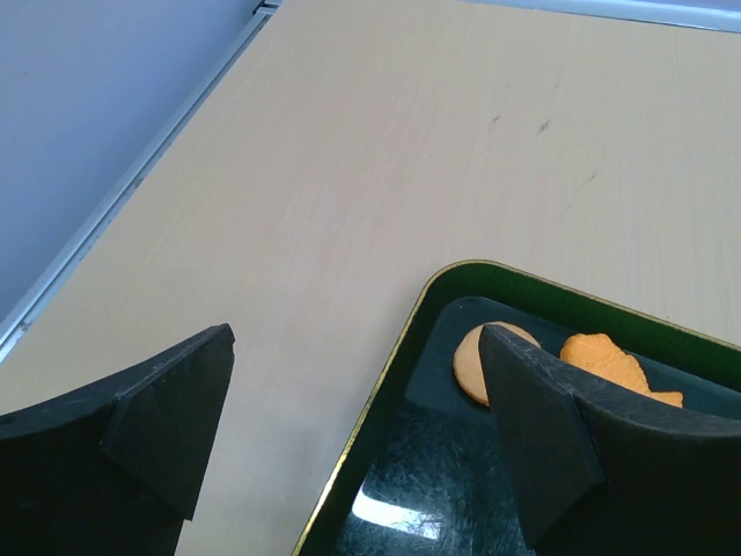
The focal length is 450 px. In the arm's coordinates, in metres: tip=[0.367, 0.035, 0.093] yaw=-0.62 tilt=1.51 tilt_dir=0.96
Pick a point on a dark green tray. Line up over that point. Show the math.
Dark green tray: at (701, 356)
Where the gripper would land: (364, 392)
Error right in the picture ≈ 0.154 m
Error up in the picture ≈ 0.019 m
Picture right, in the arm's axes = (cos(yaw), sin(yaw)) = (cos(-0.62), sin(-0.62)) = (0.814, -0.581)
Picture up, in the arm's axes = (-sin(yaw), cos(yaw)) = (0.581, 0.814)
Move = error right × picture right + error up × picture up = 0.154 × (0.814, -0.581) + 0.019 × (0.581, 0.814) = (0.136, -0.074) m
New position = tip + move = (0.367, 0.035) + (0.136, -0.074) = (0.503, -0.039) m
Distance to move = √(0.136² + (-0.074)²) = 0.155 m
Lined up before moving (within 0.02 m)? 0.155 ≥ 0.02, so no
